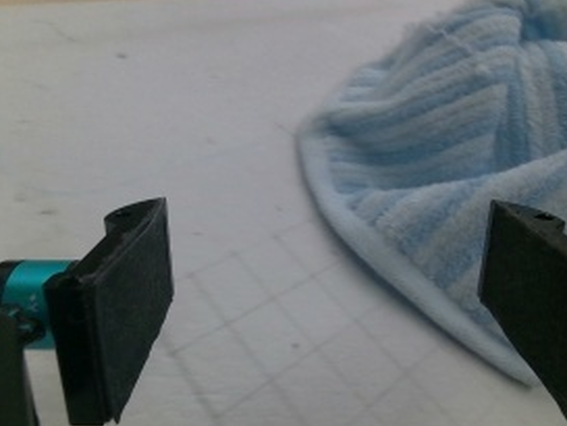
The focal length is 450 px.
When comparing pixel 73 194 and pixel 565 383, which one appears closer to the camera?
pixel 565 383

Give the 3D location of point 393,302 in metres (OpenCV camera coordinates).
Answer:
(0.042, 0.034, 0.171)

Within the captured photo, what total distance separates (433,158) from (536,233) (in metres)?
0.124

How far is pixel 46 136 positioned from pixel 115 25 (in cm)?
14.0

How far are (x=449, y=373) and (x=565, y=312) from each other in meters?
0.085

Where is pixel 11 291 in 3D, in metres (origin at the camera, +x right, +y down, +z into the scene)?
(-0.045, 0.013, 0.074)

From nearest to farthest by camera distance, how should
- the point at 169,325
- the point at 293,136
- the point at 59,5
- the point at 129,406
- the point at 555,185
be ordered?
the point at 129,406 < the point at 169,325 < the point at 555,185 < the point at 293,136 < the point at 59,5

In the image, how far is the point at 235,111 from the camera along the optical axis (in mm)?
253

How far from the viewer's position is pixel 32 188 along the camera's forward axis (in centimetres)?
18.0

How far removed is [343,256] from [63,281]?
130 mm

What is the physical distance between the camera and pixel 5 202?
172 millimetres

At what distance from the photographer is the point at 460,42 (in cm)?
20.2

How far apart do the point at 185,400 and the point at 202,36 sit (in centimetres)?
26.7

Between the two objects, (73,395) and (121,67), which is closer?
(73,395)

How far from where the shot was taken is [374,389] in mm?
143

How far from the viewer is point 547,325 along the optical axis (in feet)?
0.265

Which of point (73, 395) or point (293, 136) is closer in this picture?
point (73, 395)

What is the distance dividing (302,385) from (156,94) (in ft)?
0.592

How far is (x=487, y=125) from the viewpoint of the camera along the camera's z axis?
0.193 metres

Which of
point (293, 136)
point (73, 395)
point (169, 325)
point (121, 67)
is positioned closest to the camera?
point (73, 395)

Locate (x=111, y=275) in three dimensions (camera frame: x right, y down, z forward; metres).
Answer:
(-0.028, 0.010, 0.072)

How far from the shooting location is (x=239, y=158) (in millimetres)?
220

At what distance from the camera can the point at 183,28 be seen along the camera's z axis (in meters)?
0.327
